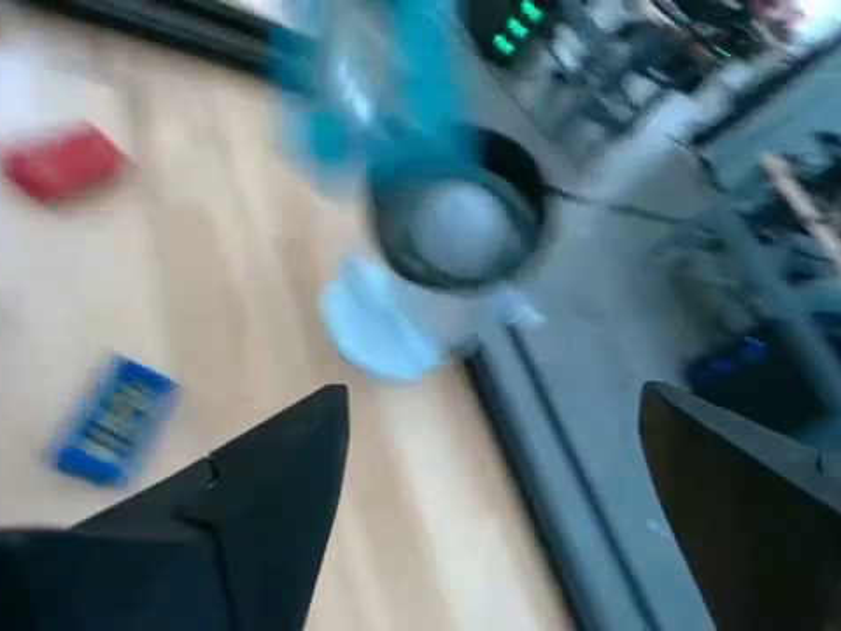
- you're the gripper. is the blue packet seen at (114, 418) less than 200 millimetres from your fingertips? (Y/N)
= N
